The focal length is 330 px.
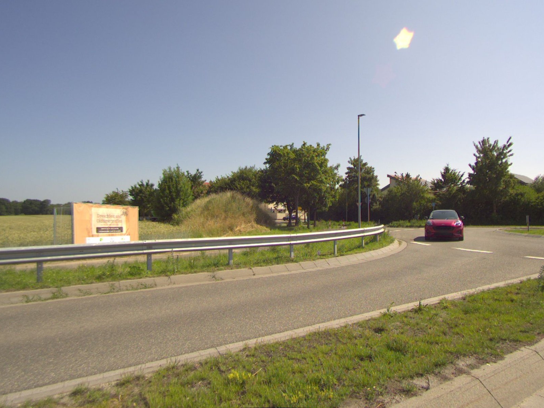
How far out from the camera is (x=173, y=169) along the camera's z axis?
146 feet

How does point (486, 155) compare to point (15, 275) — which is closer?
point (15, 275)

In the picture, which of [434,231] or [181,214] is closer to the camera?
[434,231]

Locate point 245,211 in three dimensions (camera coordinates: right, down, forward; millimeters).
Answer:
(-2092, 551, 26837)

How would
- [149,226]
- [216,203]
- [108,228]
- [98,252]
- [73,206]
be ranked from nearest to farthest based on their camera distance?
[98,252]
[73,206]
[108,228]
[149,226]
[216,203]

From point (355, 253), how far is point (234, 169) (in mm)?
43151

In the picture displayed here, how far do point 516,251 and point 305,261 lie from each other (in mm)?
7455

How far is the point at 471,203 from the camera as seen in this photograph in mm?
45032

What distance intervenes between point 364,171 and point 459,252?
45214 mm

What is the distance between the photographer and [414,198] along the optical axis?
5001 centimetres

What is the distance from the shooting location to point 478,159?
41812 millimetres

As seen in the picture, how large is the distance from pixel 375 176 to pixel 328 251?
4843cm

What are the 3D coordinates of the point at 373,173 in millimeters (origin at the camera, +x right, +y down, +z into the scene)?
(17463, -4995, 57079)

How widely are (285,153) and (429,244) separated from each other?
18943mm

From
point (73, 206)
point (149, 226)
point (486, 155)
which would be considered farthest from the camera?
point (486, 155)

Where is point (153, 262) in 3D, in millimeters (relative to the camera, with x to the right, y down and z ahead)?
(-3314, 1571, 9428)

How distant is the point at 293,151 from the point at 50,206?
2095 cm

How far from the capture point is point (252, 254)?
11.2 m

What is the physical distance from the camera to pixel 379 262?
9308 mm

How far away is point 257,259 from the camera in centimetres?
926

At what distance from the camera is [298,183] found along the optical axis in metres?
29.2

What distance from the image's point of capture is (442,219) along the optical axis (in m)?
16.9

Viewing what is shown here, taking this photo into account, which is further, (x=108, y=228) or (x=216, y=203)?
(x=216, y=203)
